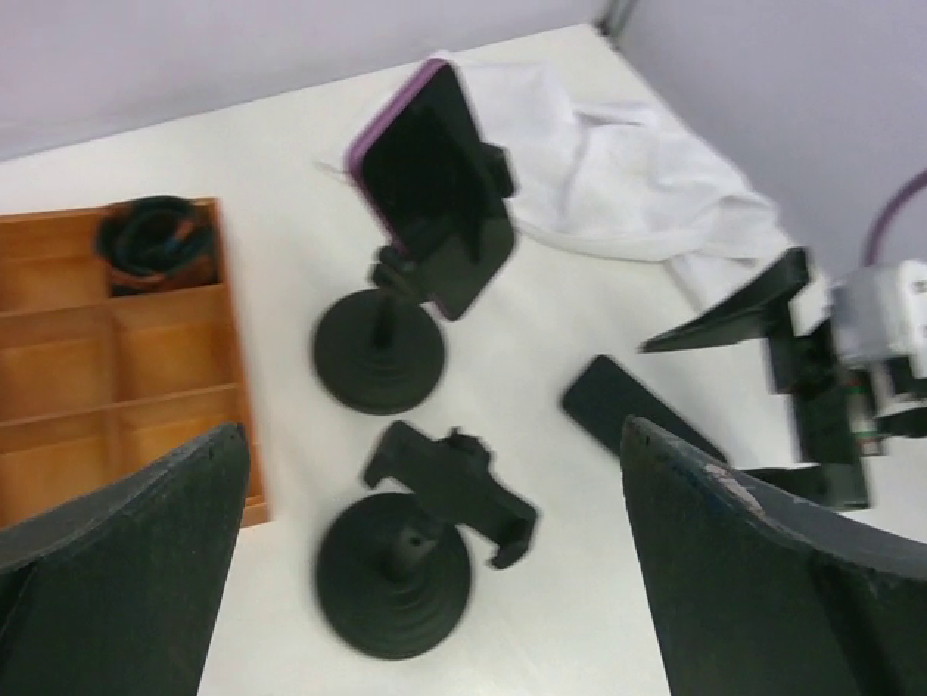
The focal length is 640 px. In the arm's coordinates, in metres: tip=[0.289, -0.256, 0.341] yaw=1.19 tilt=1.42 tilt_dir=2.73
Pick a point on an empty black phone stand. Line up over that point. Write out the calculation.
Empty black phone stand: pixel (419, 546)
Going straight down, the gripper lands at: (354, 628)
Offset right in the picture ≈ 0.025 m
Offset up in the picture ≈ 0.024 m
Picture right, in the arm's axes = (cos(yaw), sin(yaw)) = (cos(1.19), sin(1.19)) = (0.372, 0.928)
Picture up, in the arm's axes = (-sin(yaw), cos(yaw)) = (-0.928, 0.372)
Move = offset right * picture right + offset up * picture up = 0.025 * (0.372, 0.928) + 0.024 * (-0.928, 0.372) = (-0.013, 0.032) m
New position = tip + move = (0.289, -0.256) + (-0.013, 0.032) = (0.276, -0.224) m
Distance to move = sqrt((-0.013)^2 + 0.032^2) = 0.035 m
Lined up to begin with (within 0.02 m)? 0.035 >= 0.02, so no
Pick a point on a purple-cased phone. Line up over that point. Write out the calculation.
Purple-cased phone: pixel (434, 177)
Going straight down, the gripper lands at: (354, 628)
Offset right in the picture ≈ 0.014 m
Offset up in the picture ≈ 0.172 m
Picture right, in the arm's axes = (cos(yaw), sin(yaw)) = (cos(1.19), sin(1.19)) = (0.372, 0.928)
Picture up, in the arm's axes = (-sin(yaw), cos(yaw)) = (-0.928, 0.372)
Move = offset right * picture right + offset up * picture up = 0.014 * (0.372, 0.928) + 0.172 * (-0.928, 0.372) = (-0.154, 0.077) m
New position = tip + move = (0.289, -0.256) + (-0.154, 0.077) = (0.135, -0.179) m
Distance to move = sqrt((-0.154)^2 + 0.077^2) = 0.172 m
Lined up to begin with (within 0.02 m)? 0.172 >= 0.02, so no
